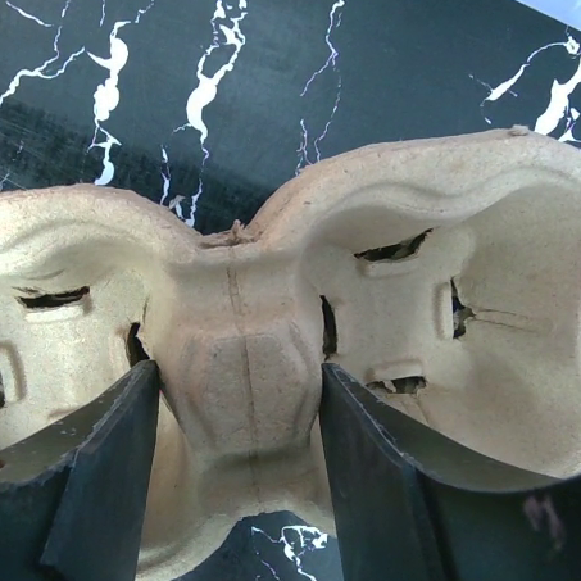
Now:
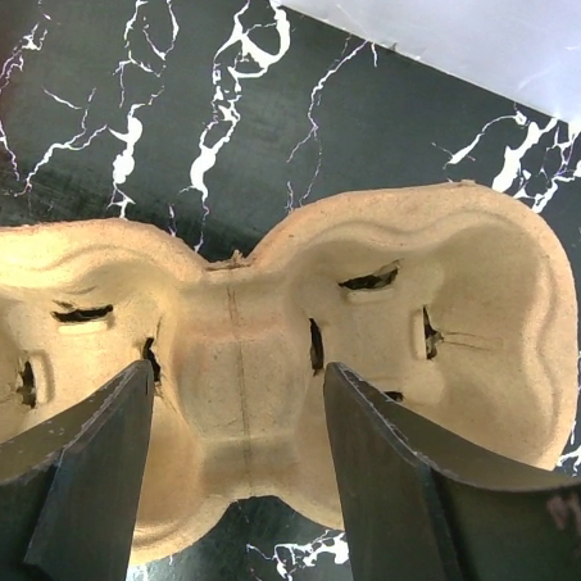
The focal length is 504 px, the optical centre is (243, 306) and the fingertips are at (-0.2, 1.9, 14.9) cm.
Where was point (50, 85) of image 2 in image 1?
out of view
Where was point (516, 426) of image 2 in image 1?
[561, 418]
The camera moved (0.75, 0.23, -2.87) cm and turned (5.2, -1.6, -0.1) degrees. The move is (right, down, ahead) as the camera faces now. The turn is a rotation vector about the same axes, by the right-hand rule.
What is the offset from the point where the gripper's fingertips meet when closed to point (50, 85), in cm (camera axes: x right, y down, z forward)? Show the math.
Match in image 1: out of view, so can't triangulate
Depth by eye ≈ 21.3 cm
Right of the camera ≈ -8.2 cm
Down from the camera ≈ -9.5 cm
From the fingertips = (right, down, depth) - fingertips = (-8.2, -9.5, 21.3) - (-0.2, 1.9, 14.9) = (-8.0, -11.4, 6.4) cm
Between the fingers? no
